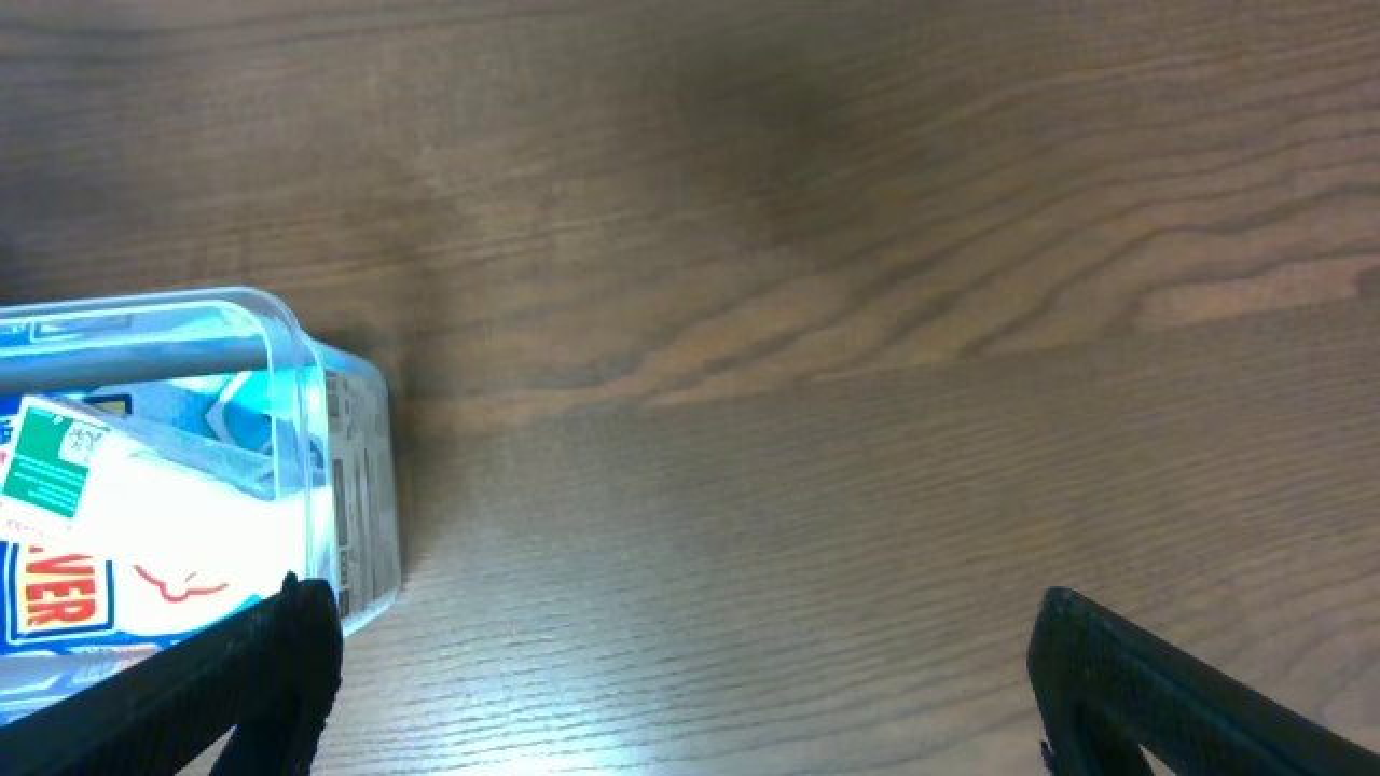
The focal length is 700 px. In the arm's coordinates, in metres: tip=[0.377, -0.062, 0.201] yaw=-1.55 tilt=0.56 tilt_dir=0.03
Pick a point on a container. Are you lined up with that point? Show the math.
Container: pixel (195, 358)
Spot straight below the gripper: (688, 528)
Offset right in the image ≈ -0.192 m
Offset up in the image ≈ 0.066 m
Image right, in the arm's axes = (cos(yaw), sin(yaw)) = (cos(-1.55), sin(-1.55)) = (0.021, -1.000)
Image up, in the arm's axes = (-sin(yaw), cos(yaw)) = (1.000, 0.021)
Move = offset right × image right + offset up × image up = -0.192 × (0.021, -1.000) + 0.066 × (1.000, 0.021) = (0.062, 0.193) m
New position = tip + move = (0.377, -0.062) + (0.062, 0.193) = (0.439, 0.131) m
Length of the move = √(0.062² + 0.193²) = 0.203 m
Lined up (within 0.02 m)? 0.203 ≥ 0.02, so no
